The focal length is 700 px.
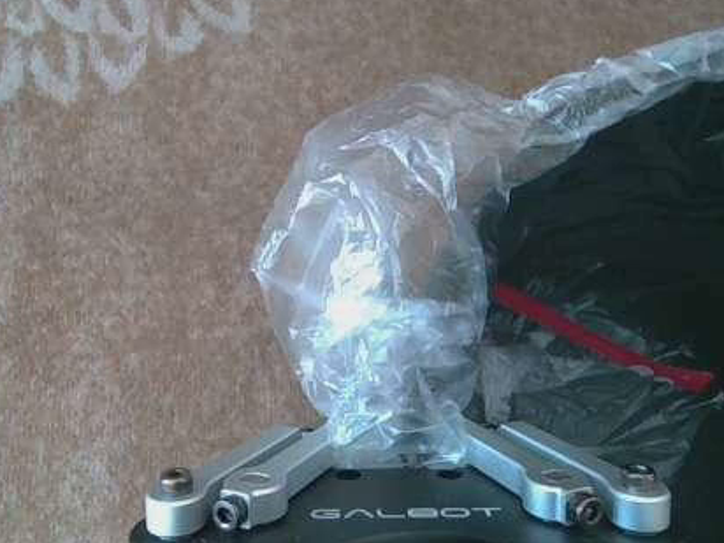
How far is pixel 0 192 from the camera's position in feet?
1.440

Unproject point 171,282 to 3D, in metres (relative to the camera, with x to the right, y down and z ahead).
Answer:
(-0.123, 0.007, 0.444)

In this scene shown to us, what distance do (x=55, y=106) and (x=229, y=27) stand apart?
13.8 cm

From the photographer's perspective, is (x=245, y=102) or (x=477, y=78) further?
(x=477, y=78)

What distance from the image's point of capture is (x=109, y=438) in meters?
0.409

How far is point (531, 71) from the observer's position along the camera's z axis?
1.800 feet

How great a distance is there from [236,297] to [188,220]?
2.43 inches

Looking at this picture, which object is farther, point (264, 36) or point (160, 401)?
point (264, 36)

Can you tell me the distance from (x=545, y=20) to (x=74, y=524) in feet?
1.649

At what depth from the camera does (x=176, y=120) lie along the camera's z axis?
477 mm

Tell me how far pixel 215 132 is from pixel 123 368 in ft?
0.566

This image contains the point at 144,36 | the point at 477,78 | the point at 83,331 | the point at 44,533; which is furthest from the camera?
the point at 477,78

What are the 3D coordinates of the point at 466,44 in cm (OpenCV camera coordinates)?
(8.3, -18.0, 54.4)

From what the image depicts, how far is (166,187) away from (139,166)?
23 mm

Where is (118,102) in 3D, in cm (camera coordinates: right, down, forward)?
(-16.9, -11.7, 47.3)

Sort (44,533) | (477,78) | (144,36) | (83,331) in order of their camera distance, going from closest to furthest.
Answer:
1. (44,533)
2. (83,331)
3. (144,36)
4. (477,78)

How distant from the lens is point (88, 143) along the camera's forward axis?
18.11 inches

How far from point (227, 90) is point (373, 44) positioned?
120 mm

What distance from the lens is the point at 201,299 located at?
0.444m

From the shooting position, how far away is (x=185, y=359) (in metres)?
0.431

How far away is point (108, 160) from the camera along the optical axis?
45.9 cm

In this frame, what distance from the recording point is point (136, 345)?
42.8cm
